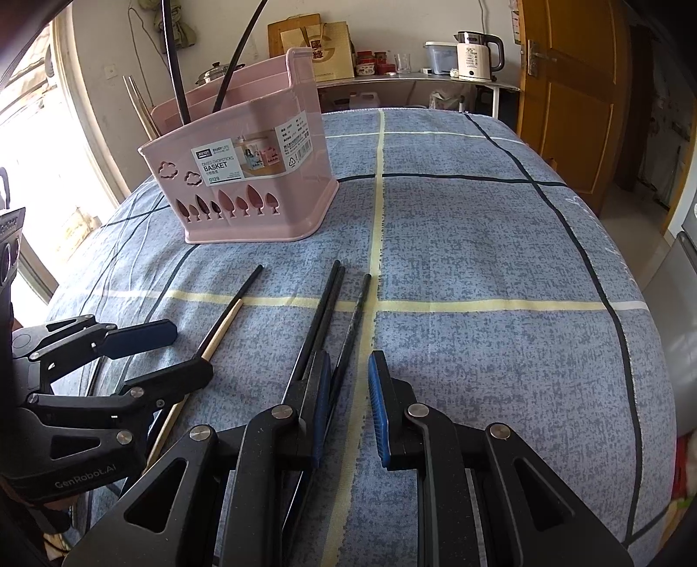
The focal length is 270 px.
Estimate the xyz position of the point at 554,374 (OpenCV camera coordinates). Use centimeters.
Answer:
(10.6, 4.2, 10.2)

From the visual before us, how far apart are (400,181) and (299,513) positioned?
25.8 centimetres

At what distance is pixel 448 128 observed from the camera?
339 mm

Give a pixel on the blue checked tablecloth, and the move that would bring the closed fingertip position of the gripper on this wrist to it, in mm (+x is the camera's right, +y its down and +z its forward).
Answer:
(479, 226), offset (98, -86, 48)

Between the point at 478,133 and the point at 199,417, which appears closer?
the point at 199,417

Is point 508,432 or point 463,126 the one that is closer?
point 508,432

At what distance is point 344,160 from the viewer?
283 mm

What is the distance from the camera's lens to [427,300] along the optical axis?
0.477 ft

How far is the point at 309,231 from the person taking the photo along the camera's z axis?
0.660ft

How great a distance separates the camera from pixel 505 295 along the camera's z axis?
0.136 meters

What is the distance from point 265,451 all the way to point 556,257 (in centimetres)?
20.1

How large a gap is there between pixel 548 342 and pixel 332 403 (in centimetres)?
11.8

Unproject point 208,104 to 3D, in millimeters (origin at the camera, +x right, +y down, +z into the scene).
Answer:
(-115, -156, 160)

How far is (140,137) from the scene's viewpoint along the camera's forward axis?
933 mm

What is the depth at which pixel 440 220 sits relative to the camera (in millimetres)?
186

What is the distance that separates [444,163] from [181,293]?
0.278 m

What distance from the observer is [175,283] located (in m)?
0.189

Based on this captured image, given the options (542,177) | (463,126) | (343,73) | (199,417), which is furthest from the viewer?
(343,73)
